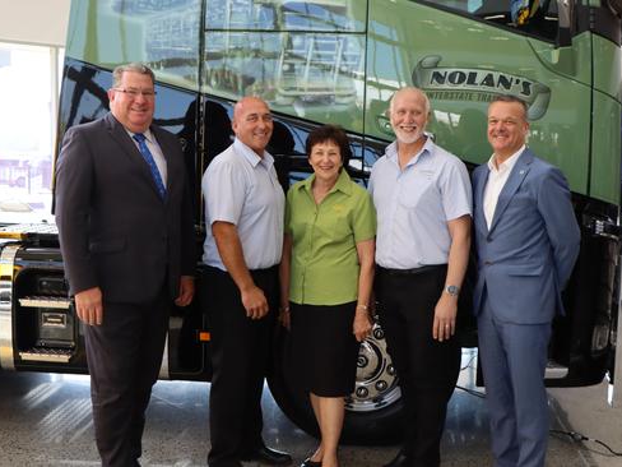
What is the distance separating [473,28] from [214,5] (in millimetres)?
993

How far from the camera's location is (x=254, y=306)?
259cm

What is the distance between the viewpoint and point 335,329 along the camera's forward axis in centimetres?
261

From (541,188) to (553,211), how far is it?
0.28 feet

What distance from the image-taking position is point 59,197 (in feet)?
7.57

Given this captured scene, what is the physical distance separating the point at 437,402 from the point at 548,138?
1.09m

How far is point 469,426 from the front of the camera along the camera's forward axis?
11.5 ft

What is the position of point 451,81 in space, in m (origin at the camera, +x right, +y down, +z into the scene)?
(0.53, -0.58, 2.74)

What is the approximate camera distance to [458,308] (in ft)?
8.79

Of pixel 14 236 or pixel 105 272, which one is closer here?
pixel 105 272

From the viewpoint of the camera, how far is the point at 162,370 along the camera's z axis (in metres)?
2.96

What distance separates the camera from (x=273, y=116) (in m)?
2.81

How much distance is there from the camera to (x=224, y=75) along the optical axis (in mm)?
2817

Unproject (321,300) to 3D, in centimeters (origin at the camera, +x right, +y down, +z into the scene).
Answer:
(4, 24, 260)

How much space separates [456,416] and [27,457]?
2006mm

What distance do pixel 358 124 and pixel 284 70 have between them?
35 cm

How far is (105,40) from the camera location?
2879 millimetres

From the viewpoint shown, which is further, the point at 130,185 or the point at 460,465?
the point at 460,465

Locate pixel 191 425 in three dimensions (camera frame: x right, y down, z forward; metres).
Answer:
(-0.56, 0.91, 3.44)

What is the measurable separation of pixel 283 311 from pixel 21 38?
6.83m

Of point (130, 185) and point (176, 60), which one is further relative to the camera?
point (176, 60)
